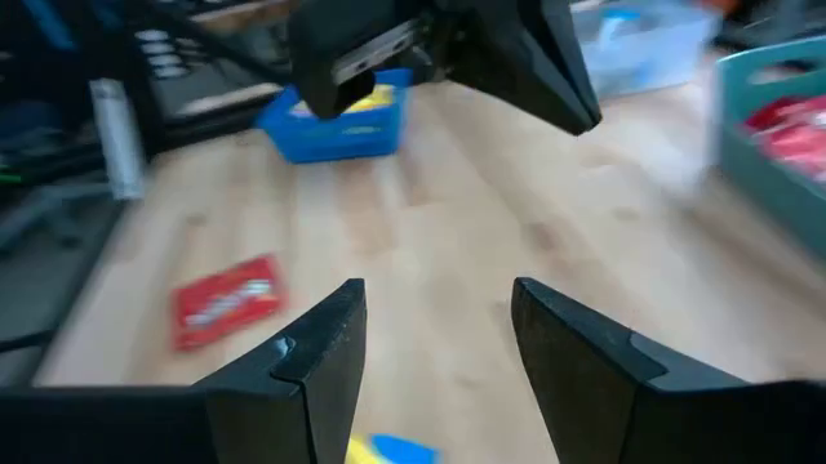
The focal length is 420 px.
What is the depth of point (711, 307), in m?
0.25
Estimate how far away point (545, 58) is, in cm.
18.5
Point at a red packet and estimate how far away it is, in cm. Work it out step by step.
Position in the image: (239, 295)
Edges: (173, 323), (281, 281)
Size in the image = sqrt((281 - 173)^2 + (323 - 281)^2) = 116 px
Real size: about 8.4 cm
Depth = focal length * real size / size in the image = 420 * 8.4 / 116 = 30.4 cm
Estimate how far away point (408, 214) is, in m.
0.37
